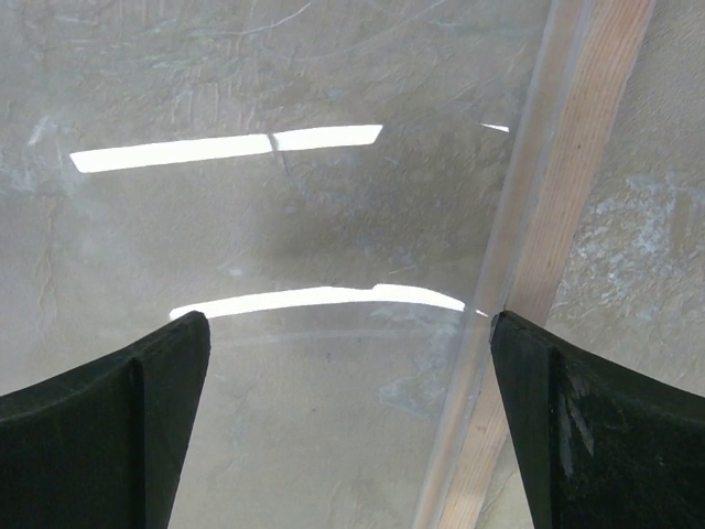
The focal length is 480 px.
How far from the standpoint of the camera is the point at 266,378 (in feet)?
0.64

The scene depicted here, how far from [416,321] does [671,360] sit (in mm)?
96

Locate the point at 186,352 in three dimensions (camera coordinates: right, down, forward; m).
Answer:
(-0.044, 0.023, 0.127)

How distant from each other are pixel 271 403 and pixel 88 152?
117 mm

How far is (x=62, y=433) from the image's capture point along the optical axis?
0.07m

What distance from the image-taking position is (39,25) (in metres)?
0.15

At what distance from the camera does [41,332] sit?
0.19 metres

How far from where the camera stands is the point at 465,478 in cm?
20.5

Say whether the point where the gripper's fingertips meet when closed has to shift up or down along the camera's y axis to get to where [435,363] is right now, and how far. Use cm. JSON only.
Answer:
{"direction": "down", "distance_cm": 2.0}

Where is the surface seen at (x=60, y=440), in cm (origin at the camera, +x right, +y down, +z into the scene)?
(-4.6, 2.7, 7.3)

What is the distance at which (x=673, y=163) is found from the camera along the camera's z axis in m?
0.15

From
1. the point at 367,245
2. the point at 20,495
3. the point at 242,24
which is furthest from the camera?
the point at 367,245

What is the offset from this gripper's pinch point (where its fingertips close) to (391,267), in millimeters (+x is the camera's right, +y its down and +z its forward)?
(15, -17, 22)

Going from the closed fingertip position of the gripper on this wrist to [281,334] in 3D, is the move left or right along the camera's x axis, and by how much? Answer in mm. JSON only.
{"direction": "left", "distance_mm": 27}

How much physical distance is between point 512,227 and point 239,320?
0.348 ft

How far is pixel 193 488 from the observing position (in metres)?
0.22

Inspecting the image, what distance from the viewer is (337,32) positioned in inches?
5.68

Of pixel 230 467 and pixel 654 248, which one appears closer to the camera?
pixel 654 248

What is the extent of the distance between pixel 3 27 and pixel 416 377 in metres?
0.18

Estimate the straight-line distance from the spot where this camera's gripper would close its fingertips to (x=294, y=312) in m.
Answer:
0.04

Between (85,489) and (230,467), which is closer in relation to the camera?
(85,489)

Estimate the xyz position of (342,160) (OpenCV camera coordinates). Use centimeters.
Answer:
(-0.3, -3.4, 15.8)

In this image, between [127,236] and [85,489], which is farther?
[127,236]

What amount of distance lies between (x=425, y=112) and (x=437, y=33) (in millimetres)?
23

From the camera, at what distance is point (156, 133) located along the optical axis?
16.0cm

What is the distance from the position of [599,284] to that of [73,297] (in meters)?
0.20

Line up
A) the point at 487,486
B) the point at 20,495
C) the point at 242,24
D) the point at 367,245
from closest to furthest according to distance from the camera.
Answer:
the point at 20,495 → the point at 242,24 → the point at 367,245 → the point at 487,486
